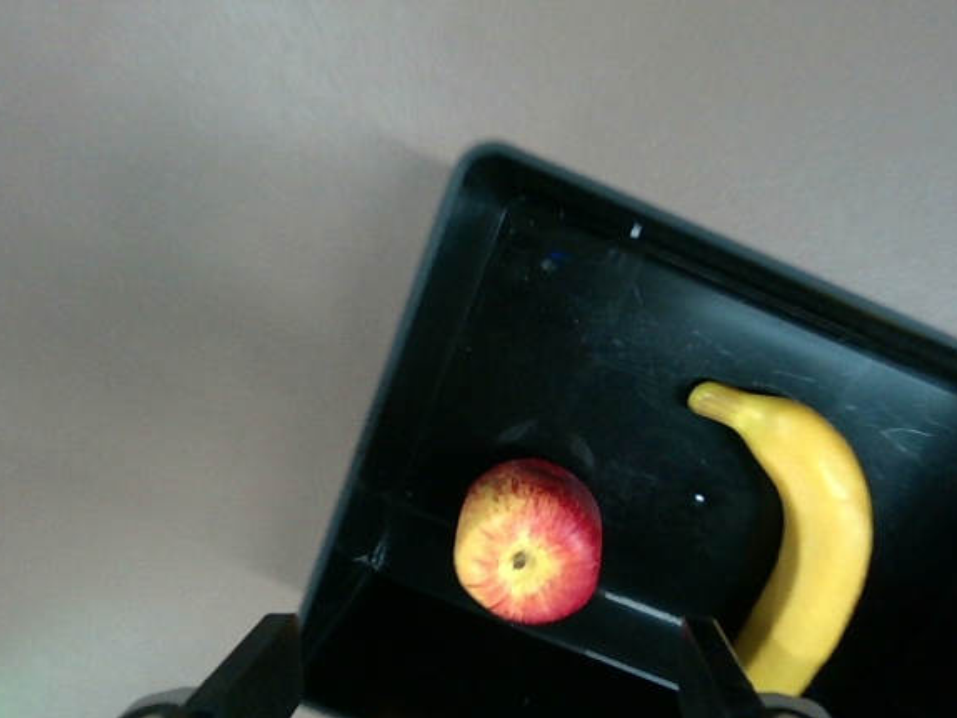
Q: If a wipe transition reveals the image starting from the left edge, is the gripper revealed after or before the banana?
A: Before.
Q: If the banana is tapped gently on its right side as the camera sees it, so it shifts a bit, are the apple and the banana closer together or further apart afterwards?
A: Closer together.
